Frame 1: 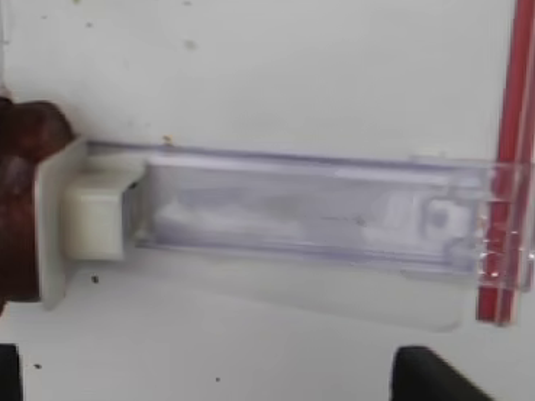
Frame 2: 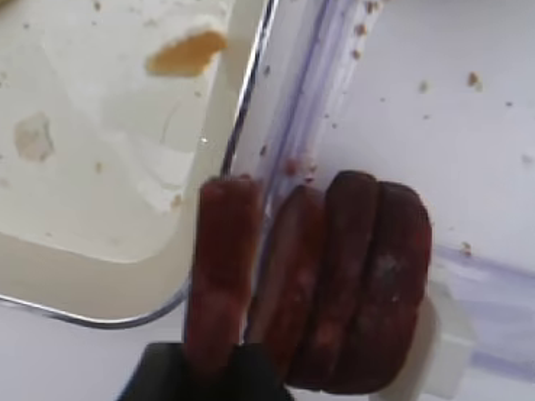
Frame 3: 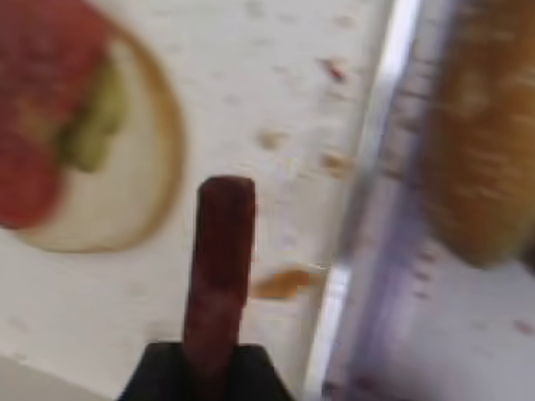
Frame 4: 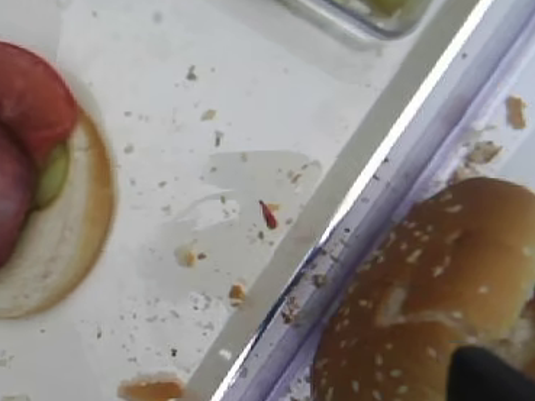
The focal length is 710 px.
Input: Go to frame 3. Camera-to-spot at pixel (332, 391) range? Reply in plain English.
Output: The spot at pixel (332, 391) has a depth from the camera of 0.262 meters.
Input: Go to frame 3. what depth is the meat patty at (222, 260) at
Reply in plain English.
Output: Along the camera's viewing axis, the meat patty at (222, 260) is 0.109 meters out.
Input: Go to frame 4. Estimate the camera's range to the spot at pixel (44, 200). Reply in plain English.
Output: The spot at pixel (44, 200) has a depth from the camera of 0.240 meters.
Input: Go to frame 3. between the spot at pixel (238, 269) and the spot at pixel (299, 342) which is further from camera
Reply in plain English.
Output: Comparing the spot at pixel (238, 269) with the spot at pixel (299, 342), the object at greater depth is the spot at pixel (299, 342).
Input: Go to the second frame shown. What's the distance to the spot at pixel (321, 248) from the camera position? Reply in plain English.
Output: The distance from the camera to the spot at pixel (321, 248) is 0.168 meters.
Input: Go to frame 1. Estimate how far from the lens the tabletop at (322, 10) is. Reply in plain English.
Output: Looking through the camera, the tabletop at (322, 10) is about 0.212 meters away.
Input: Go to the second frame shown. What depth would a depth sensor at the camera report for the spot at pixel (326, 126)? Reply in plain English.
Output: The distance from the camera to the spot at pixel (326, 126) is 0.209 meters.
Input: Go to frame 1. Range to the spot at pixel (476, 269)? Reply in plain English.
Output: The spot at pixel (476, 269) has a depth from the camera of 0.226 meters.
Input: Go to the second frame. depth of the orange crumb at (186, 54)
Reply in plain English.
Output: By my estimate, the orange crumb at (186, 54) is 0.199 meters from the camera.
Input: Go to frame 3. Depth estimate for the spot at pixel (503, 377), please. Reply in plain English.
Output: The spot at pixel (503, 377) appears at a camera distance of 0.250 meters.
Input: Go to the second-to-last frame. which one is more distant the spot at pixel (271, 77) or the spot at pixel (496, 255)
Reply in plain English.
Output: Of the two, the spot at pixel (271, 77) and the spot at pixel (496, 255), the farther is the spot at pixel (271, 77).
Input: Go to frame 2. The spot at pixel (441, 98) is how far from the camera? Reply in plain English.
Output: The range from the camera to the spot at pixel (441, 98) is 0.207 meters.
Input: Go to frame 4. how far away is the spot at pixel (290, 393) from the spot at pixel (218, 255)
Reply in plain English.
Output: Taking depth into account, the spot at pixel (218, 255) and the spot at pixel (290, 393) are 0.057 meters apart.
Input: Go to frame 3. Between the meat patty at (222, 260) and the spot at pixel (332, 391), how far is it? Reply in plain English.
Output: Between the spot at pixel (332, 391) and the meat patty at (222, 260), the distance is 0.167 meters.
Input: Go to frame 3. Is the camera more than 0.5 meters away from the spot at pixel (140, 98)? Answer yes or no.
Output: No
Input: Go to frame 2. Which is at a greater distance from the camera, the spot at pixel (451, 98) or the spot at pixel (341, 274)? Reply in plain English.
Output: Between the spot at pixel (451, 98) and the spot at pixel (341, 274), the object deeper in the scene is the spot at pixel (451, 98).
